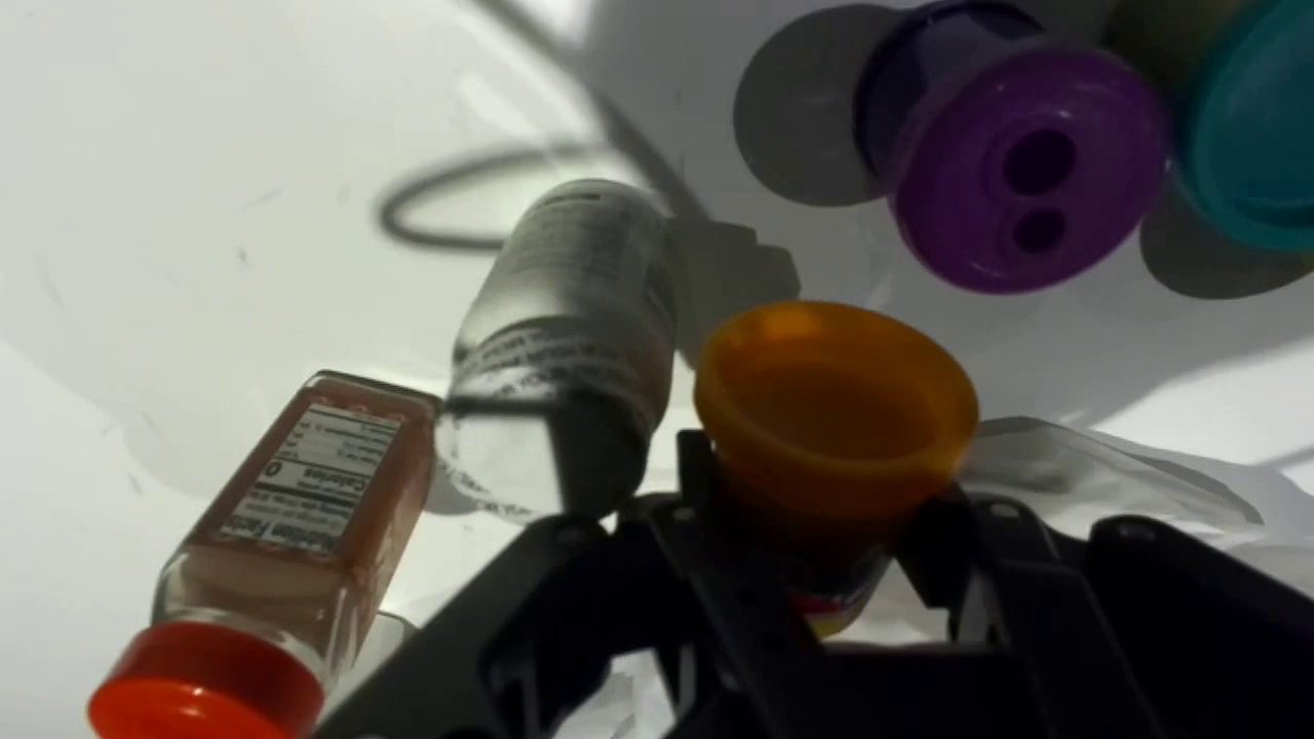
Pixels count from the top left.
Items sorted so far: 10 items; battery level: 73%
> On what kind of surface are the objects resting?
A smooth white surface
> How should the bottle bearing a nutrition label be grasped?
Gently, around its body
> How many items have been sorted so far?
10 items
> How wide does the hand have to open to take the orange-lidded pot at (x=837, y=394) (centimeters)?
4.7 cm, roughly.
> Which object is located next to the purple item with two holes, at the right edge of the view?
A tub with a teal lid is next to the purple item.
